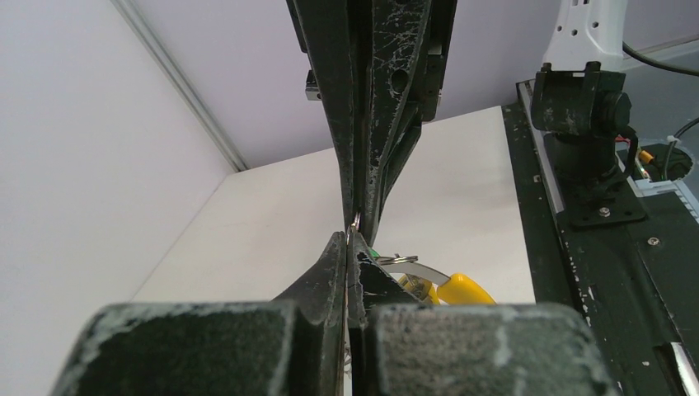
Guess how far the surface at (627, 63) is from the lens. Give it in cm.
Around 60.1 cm.

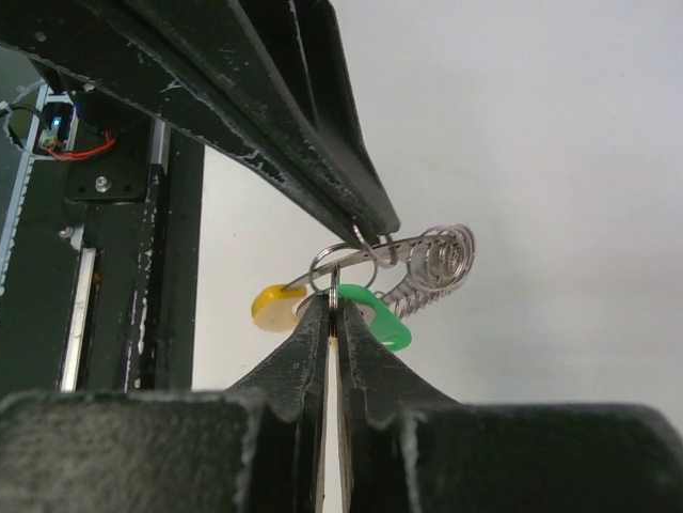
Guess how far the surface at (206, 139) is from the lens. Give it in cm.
Around 11.4 cm.

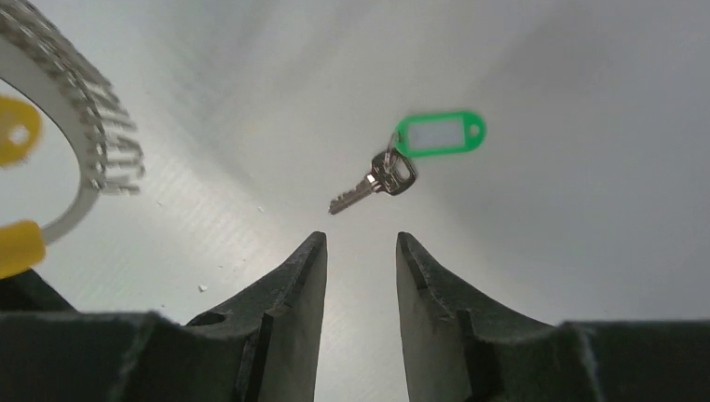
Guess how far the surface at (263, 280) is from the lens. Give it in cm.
Around 9.8 cm.

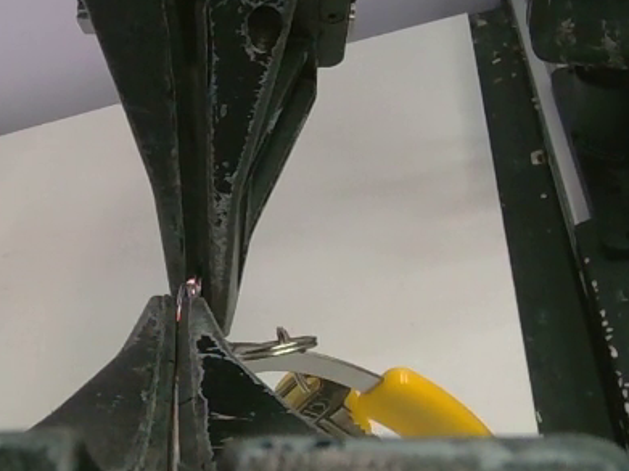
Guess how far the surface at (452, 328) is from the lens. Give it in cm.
Around 43.2 cm.

